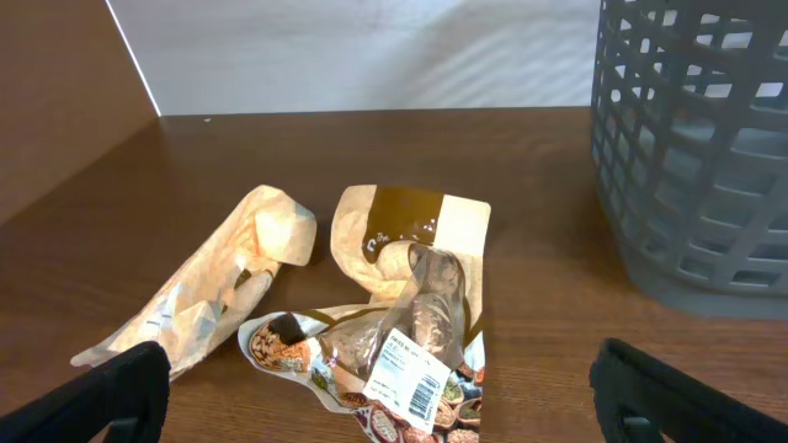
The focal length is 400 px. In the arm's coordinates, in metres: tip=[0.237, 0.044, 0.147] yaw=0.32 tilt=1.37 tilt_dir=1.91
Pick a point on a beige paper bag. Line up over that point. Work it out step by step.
Beige paper bag: pixel (211, 283)
Where the gripper would land: below the picture
Gap right in the picture ≈ -0.151 m
Gap up in the picture ≈ 0.155 m
Picture right, in the arm's axes = (cos(yaw), sin(yaw)) = (cos(0.32), sin(0.32)) = (0.949, 0.315)
Picture up, in the arm's axes = (-sin(yaw), cos(yaw)) = (-0.315, 0.949)
Move = gap right × picture right + gap up × picture up = -0.151 × (0.949, 0.315) + 0.155 × (-0.315, 0.949) = (-0.192, 0.100) m
New position = tip + move = (0.237, 0.044) + (-0.192, 0.100) = (0.045, 0.144) m
Distance to move = √((-0.192)² + 0.100²) = 0.216 m
Lined up already (within 0.02 m)? 0.216 ≥ 0.02, so no
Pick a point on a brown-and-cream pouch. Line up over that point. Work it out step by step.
Brown-and-cream pouch: pixel (413, 228)
Where the gripper would land: below the picture
Gap right in the picture ≈ 0.005 m
Gap up in the picture ≈ 0.199 m
Picture right, in the arm's axes = (cos(yaw), sin(yaw)) = (cos(0.32), sin(0.32)) = (0.949, 0.315)
Picture up, in the arm's axes = (-sin(yaw), cos(yaw)) = (-0.315, 0.949)
Move = gap right × picture right + gap up × picture up = 0.005 × (0.949, 0.315) + 0.199 × (-0.315, 0.949) = (-0.058, 0.190) m
New position = tip + move = (0.237, 0.044) + (-0.058, 0.190) = (0.179, 0.234) m
Distance to move = √((-0.058)² + 0.190²) = 0.199 m
Lined up already (within 0.02 m)? 0.199 ≥ 0.02, so no
